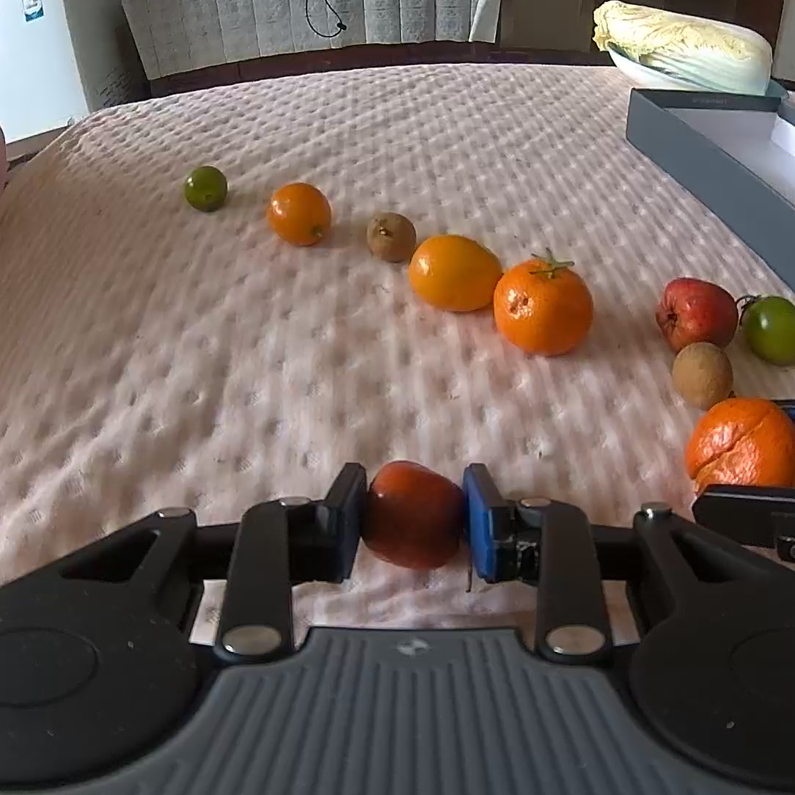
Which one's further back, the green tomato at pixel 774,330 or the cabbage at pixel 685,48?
The cabbage is farther.

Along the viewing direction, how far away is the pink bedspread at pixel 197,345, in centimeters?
22 centimeters from the camera.

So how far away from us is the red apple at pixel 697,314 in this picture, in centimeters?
Estimated at 20 centimeters.

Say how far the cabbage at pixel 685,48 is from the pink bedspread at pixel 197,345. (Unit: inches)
Roughly 20 inches.

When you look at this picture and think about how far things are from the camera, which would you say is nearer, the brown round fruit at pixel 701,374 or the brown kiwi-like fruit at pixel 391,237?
the brown round fruit

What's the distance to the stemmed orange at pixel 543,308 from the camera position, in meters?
0.20 meters, roughly.

